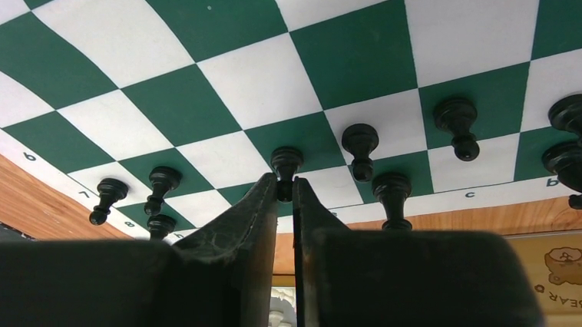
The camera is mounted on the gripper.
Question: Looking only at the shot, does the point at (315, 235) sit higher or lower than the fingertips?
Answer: lower

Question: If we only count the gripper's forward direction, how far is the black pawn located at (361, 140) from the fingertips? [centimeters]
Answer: 0.6 centimeters

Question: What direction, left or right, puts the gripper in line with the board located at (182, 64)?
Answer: left

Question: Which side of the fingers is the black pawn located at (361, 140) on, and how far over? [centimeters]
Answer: right: 3.2 centimeters

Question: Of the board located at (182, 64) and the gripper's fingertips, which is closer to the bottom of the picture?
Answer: the gripper's fingertips

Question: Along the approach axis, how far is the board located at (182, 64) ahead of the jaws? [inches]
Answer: 0.7 inches

